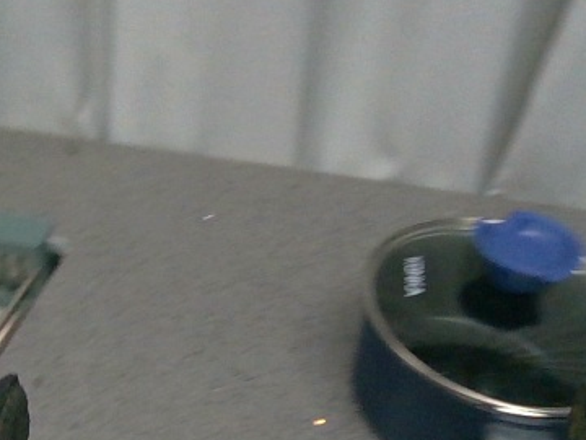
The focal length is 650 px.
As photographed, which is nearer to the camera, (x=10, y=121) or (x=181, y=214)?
(x=181, y=214)

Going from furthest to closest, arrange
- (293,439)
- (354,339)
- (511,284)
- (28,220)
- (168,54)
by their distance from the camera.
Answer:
(168,54) → (28,220) → (354,339) → (293,439) → (511,284)

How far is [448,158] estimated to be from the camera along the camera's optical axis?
0.67m

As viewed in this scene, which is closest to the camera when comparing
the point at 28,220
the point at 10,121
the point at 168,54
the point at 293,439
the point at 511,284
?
the point at 511,284

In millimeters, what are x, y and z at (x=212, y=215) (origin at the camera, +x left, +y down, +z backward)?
(77, -3, -612)

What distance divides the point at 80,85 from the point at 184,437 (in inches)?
17.07

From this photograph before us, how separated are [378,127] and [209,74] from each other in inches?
6.94

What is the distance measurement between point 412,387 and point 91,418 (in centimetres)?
20.4

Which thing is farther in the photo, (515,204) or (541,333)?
(515,204)

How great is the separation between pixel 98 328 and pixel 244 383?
0.12 meters

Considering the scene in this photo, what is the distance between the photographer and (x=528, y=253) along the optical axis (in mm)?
378

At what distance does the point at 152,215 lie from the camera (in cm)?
60.4

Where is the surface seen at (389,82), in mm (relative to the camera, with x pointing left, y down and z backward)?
(-90, -129, -642)

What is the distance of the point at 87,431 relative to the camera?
1.297ft

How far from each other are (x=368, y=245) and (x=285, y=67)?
0.617 feet

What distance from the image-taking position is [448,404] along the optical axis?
350mm

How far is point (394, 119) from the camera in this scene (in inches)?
25.98

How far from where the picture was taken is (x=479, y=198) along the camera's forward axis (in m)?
0.68

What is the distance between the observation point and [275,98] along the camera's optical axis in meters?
0.66

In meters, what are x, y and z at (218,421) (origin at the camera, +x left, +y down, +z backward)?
(0.048, 0.131, -0.412)

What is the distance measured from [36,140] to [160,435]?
0.42m

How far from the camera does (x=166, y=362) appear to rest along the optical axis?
1.478 ft

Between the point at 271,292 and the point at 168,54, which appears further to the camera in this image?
the point at 168,54
